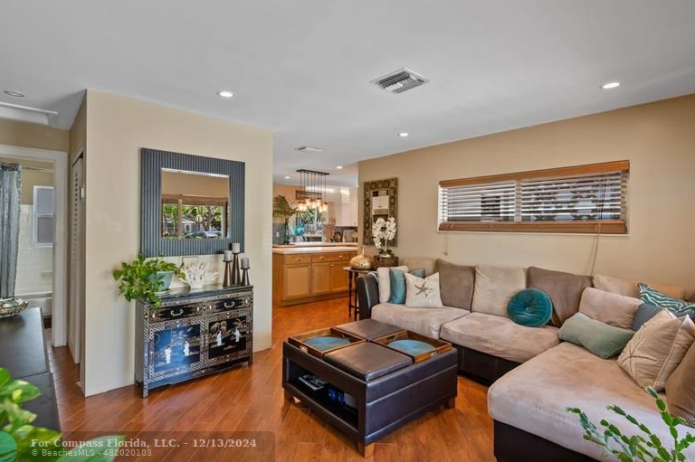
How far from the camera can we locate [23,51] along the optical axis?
2.05 m

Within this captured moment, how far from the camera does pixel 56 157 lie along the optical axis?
359 centimetres

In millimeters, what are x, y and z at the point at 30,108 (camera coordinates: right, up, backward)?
(-2833, 1091, -3034)

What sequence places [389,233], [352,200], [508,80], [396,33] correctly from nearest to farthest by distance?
[396,33]
[508,80]
[389,233]
[352,200]

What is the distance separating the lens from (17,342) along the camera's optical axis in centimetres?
178

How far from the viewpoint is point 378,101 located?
290 centimetres

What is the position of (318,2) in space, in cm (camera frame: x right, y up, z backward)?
(-13, 107, -160)

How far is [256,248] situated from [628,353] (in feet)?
10.4

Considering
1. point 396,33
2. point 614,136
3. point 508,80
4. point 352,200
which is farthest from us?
point 352,200

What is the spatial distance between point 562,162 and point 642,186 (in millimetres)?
672

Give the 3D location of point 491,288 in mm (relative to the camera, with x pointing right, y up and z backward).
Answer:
(1502, -603, -3636)

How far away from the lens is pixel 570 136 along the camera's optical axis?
3.37 metres

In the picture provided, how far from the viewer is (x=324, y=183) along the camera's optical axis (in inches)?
325

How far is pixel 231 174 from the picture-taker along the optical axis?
3462 millimetres

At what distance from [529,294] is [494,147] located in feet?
5.50

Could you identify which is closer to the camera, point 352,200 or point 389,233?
point 389,233

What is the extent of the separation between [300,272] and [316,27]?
451cm

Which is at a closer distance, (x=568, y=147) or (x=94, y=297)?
(x=94, y=297)

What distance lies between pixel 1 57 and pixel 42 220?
3305 mm

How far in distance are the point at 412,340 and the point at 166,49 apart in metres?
2.66

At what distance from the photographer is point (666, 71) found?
7.69ft

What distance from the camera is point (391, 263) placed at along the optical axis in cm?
477

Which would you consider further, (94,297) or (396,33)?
(94,297)
